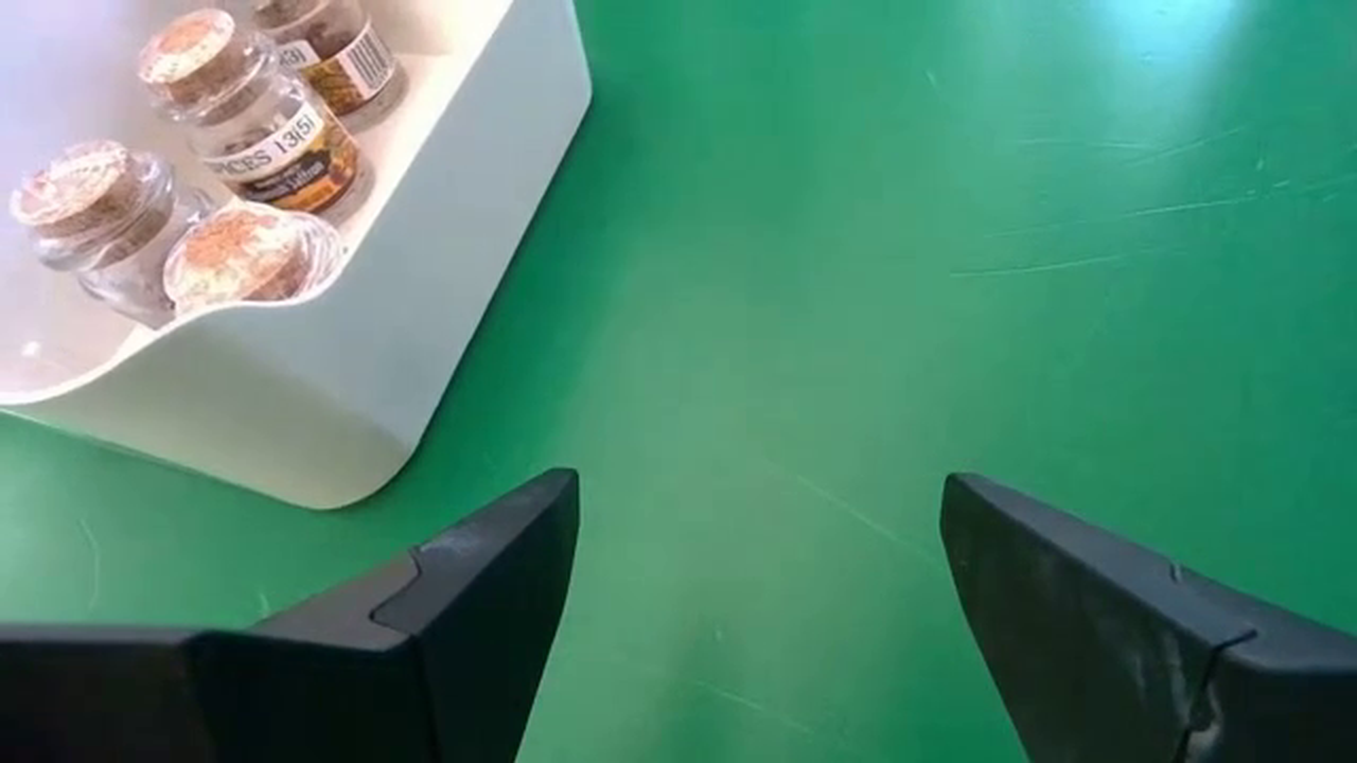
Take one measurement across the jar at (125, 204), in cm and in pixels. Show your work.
Real span ≈ 3.7 cm
Opposite edges: (77, 278), (157, 158)
Apparent span = √((157 - 77)² + (278 - 158)²) = 144 px
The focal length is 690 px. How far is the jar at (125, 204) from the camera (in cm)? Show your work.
Distance from the camera = focal length · real span / apparent span = 690 · 3.7 / 144 = 17.7 cm
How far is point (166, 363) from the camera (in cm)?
11.6
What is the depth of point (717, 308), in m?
0.19
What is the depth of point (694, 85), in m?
0.24
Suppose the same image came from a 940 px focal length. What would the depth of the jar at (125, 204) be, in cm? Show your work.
Distance from the camera = focal length · real span / apparent span = 940 · 3.7 / 144 = 24.2 cm
